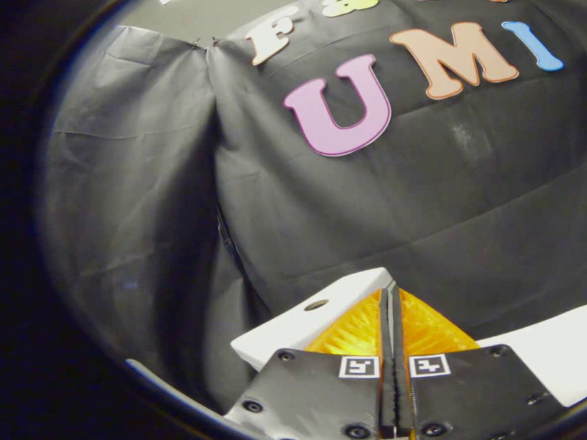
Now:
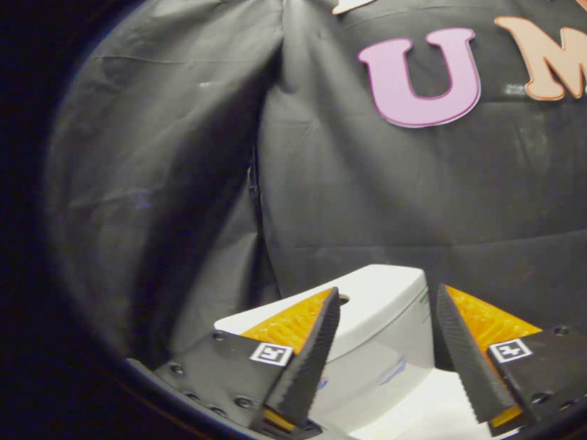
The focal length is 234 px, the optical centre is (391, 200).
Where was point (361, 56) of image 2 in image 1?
[286, 103]
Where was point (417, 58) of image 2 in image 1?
[332, 93]
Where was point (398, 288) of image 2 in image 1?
[369, 283]
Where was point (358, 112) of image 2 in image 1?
[297, 154]
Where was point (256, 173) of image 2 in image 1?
[225, 228]
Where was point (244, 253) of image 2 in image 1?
[237, 297]
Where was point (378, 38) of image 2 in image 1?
[297, 82]
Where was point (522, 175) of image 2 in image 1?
[447, 167]
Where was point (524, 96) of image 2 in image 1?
[428, 100]
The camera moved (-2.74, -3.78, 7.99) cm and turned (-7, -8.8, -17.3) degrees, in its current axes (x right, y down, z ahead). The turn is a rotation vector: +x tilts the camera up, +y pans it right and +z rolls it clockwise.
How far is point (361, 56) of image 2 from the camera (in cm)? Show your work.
Match in image 1: (286, 103)
Lens distortion: too large to triangulate
Estimated depth ≈ 49.3 cm
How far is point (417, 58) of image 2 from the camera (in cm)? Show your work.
Match in image 1: (332, 93)
Lens distortion: too large to triangulate
Estimated depth ≈ 46.4 cm
